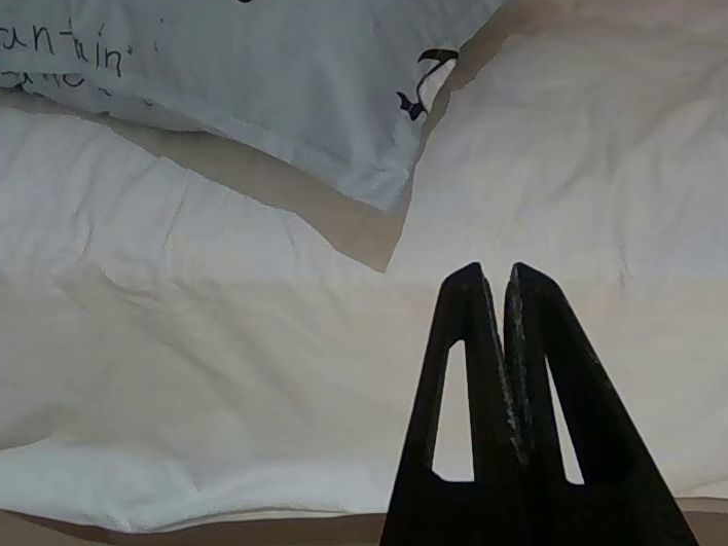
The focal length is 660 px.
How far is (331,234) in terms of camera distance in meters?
0.42

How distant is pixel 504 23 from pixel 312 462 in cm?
41.9

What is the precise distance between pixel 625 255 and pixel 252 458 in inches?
12.93

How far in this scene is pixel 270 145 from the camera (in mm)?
382

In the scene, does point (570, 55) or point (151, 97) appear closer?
point (151, 97)

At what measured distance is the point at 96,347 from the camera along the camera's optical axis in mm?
493

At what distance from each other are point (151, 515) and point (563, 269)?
40.1cm

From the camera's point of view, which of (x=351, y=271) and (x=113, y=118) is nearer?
(x=351, y=271)

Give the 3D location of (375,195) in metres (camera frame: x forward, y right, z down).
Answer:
(0.349, 0.007, -0.039)

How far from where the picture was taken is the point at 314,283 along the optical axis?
422mm

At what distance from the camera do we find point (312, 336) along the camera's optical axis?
44.4 cm

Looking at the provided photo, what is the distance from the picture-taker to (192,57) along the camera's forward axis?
15.93 inches

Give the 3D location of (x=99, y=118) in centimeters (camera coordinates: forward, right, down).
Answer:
(51.5, -18.8, -11.0)

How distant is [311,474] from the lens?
0.53 metres

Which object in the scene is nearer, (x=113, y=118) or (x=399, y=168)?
(x=399, y=168)

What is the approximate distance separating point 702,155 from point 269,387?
33.5 cm

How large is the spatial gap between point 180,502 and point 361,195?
34.6 cm

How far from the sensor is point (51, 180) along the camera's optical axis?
1.581 ft

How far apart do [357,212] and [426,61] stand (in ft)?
0.33

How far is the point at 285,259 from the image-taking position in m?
0.42

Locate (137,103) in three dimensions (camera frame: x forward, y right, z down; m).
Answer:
(0.440, -0.138, -0.104)
